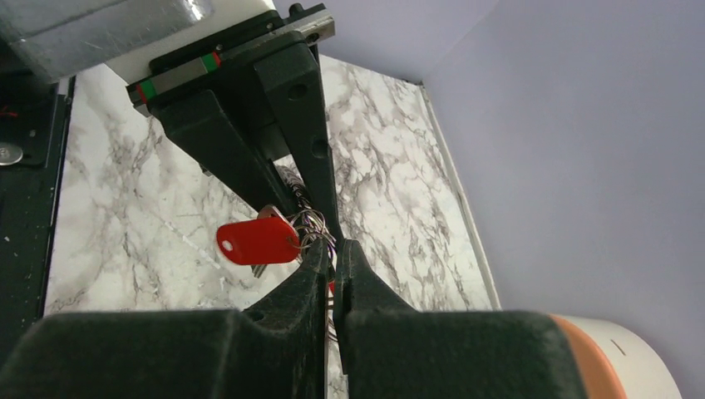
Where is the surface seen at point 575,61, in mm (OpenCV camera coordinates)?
(400, -254, 647)

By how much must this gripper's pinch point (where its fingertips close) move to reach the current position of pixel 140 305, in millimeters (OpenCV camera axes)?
(-237, 99, 257)

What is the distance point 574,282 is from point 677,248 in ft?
0.526

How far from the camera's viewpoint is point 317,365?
76mm

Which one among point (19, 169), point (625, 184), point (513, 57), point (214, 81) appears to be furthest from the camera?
point (513, 57)

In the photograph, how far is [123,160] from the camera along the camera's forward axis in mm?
463

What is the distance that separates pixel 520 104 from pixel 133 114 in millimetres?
697

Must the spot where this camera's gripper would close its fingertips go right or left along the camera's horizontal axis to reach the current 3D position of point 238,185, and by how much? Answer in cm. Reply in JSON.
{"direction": "left", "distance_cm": 4.3}

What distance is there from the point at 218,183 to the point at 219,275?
13.5 centimetres

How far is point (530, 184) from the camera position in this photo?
710 millimetres

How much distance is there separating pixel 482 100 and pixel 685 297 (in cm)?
51.4

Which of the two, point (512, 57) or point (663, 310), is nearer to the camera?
point (663, 310)

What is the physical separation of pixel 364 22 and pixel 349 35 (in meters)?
0.043

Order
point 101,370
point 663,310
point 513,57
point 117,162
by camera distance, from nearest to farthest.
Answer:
1. point 101,370
2. point 117,162
3. point 663,310
4. point 513,57

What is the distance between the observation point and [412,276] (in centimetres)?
64.6

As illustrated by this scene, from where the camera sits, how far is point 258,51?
0.411 feet

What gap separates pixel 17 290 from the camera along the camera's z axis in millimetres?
355

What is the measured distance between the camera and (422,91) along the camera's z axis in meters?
0.944

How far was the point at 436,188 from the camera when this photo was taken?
796mm

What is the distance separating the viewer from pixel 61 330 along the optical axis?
0.109 ft

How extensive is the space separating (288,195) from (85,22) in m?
0.106

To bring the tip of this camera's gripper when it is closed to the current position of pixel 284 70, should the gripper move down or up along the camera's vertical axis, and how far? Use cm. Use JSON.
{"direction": "up", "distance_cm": 6.5}

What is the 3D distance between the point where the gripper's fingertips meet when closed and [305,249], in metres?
0.024

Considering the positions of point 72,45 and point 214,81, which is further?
point 214,81

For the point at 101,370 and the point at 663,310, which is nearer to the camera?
the point at 101,370

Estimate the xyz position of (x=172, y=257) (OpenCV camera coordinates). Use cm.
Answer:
(-22.7, 6.9, 44.5)

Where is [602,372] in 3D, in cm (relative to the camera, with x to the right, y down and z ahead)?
(28.7, 19.9, 41.4)
